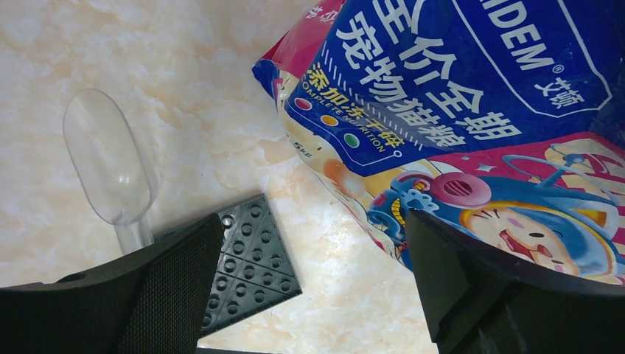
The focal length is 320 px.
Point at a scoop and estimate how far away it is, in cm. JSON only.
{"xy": [113, 169], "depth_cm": 31.4}
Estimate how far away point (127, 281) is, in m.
0.079
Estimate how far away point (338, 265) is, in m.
0.392
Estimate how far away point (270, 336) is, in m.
0.386
